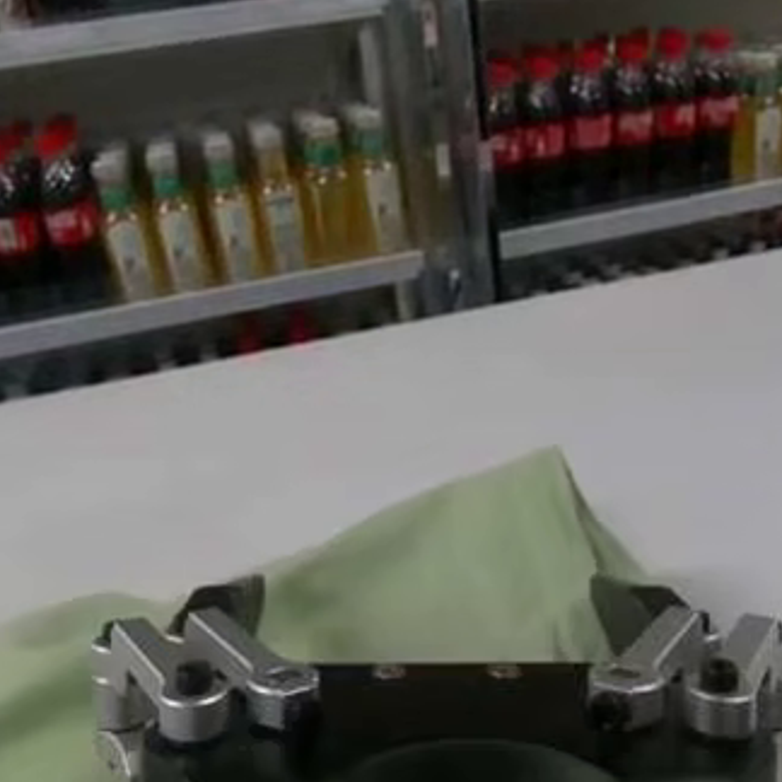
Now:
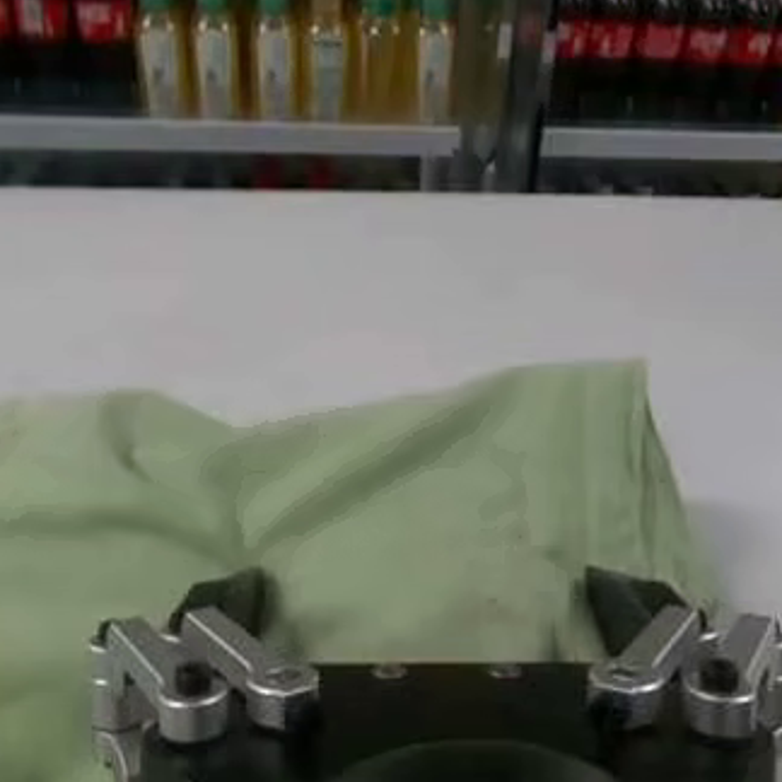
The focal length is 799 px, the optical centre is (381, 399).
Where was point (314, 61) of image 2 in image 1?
[272, 219]
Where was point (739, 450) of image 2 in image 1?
[728, 525]
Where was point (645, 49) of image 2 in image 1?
[578, 142]
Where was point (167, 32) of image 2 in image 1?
[132, 223]
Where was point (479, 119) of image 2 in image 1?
[437, 238]
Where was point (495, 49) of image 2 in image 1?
[436, 170]
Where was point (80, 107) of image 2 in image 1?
[62, 306]
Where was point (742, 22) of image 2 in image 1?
[663, 99]
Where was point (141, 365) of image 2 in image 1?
[129, 559]
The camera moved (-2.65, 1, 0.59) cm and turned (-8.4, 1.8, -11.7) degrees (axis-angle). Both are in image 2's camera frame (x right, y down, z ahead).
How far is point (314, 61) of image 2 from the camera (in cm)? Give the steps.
In image 1: (272, 219)
Lens distortion: small
Corrected for the turn = (272, 219) rotated by (8.4, -1.8, 11.7) degrees = (294, 68)
Disparity in x = 294 - 314 = -20 px
Pixels from centre = 294 - 381 = -87 px
Depth = (focal length · move right - pixels from centre · move ahead) / disparity = (799 · (-2.65) - (-87) · 0.59) / (-20) = (-2117.35 - (-51.33)) / (-20) = -2066.02 / (-20) = 103.3 cm
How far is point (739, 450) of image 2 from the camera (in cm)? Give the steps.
In image 1: (728, 525)
Lens distortion: small
Corrected for the turn = (728, 525) rotated by (8.4, -1.8, 11.7) degrees = (673, 470)
Disparity in x = 673 - 739 = -66 px
Pixels from centre = 673 - 381 = 292 px
Depth = (focal length · move right - pixels from centre · move ahead) / disparity = (799 · (-2.65) - 292 · 0.59) / (-66) = (-2117.35 - 172.28) / (-66) = -2289.63 / (-66) = 34.7 cm
